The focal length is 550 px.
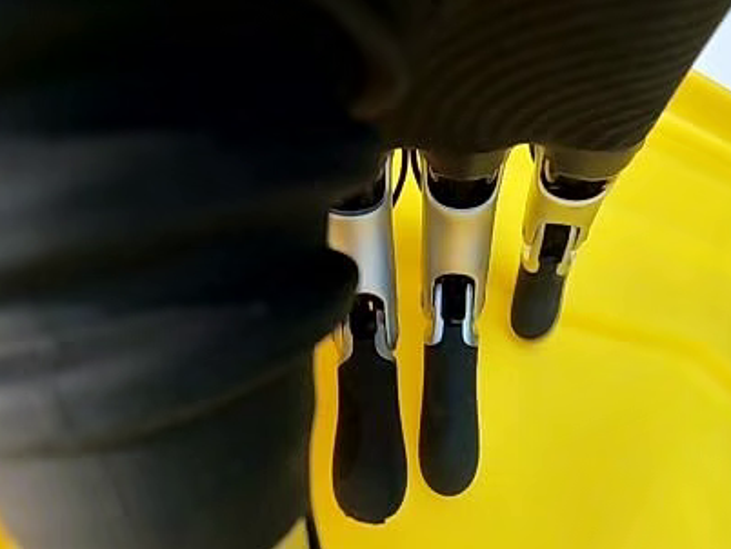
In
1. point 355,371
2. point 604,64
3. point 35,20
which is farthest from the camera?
point 355,371

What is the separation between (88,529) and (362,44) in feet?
0.173

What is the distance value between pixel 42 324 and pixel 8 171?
12mm

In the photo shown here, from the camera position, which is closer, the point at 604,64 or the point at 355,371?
the point at 604,64

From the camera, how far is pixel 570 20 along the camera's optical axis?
63mm

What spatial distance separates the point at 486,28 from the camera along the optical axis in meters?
0.063

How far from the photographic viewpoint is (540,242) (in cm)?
14.0

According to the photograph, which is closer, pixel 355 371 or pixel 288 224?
pixel 288 224

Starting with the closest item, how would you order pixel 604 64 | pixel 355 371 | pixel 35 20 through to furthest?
pixel 35 20
pixel 604 64
pixel 355 371

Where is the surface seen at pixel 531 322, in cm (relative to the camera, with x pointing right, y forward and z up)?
(5.3, 17.0, -1.5)

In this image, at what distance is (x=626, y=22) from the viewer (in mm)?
63

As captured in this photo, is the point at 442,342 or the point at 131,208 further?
the point at 442,342

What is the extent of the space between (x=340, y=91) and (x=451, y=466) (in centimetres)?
11.2

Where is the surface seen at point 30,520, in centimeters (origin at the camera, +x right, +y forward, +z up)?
(-3.2, 5.3, -2.4)

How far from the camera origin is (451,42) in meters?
0.065

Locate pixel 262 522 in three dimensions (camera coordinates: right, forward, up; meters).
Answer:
(-0.011, 0.059, -0.027)

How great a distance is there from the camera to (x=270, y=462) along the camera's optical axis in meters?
0.058

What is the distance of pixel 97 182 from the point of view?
45 millimetres

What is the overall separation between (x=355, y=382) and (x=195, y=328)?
8.8 cm

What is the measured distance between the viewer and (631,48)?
2.65 inches

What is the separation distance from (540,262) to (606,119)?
69mm

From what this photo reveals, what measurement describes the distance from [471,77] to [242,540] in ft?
0.199

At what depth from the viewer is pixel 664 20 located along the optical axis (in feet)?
0.208
